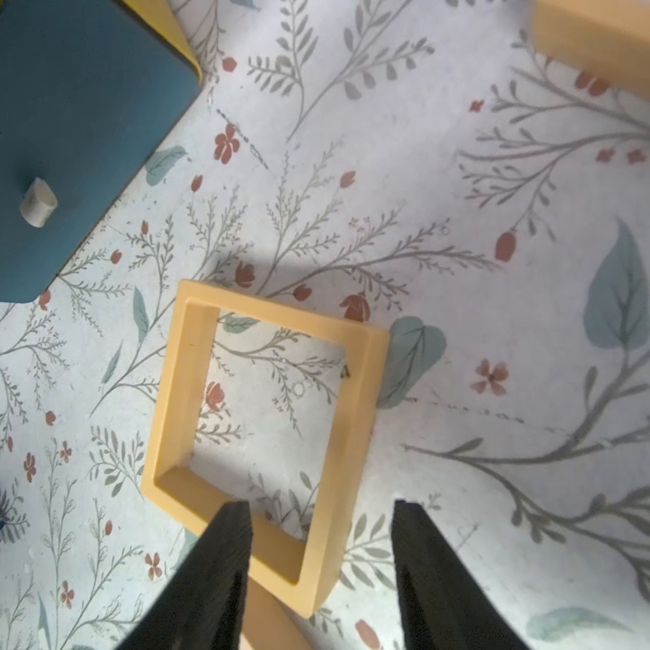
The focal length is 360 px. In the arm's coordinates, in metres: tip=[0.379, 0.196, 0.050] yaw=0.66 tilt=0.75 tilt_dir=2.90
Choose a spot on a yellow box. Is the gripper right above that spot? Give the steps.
Yellow box: at (297, 570)
Spot straight below the gripper: (378, 481)
Error right in the image ≈ -0.025 m
Error up in the image ≈ -0.029 m
Image right, in the arm's axes = (cos(yaw), sin(yaw)) = (cos(0.66), sin(0.66)) = (0.790, 0.613)
Image up, in the arm's axes = (-sin(yaw), cos(yaw)) = (-0.613, 0.790)
Move = error right · image right + error up · image up = -0.025 · (0.790, 0.613) + (-0.029) · (-0.613, 0.790) = (-0.002, -0.038) m
New position = tip + move = (0.379, 0.196) + (-0.002, -0.038) = (0.377, 0.158) m
Distance to move = √((-0.002)² + (-0.038)²) = 0.038 m
Lined up (within 0.02 m)? 0.038 ≥ 0.02, so no
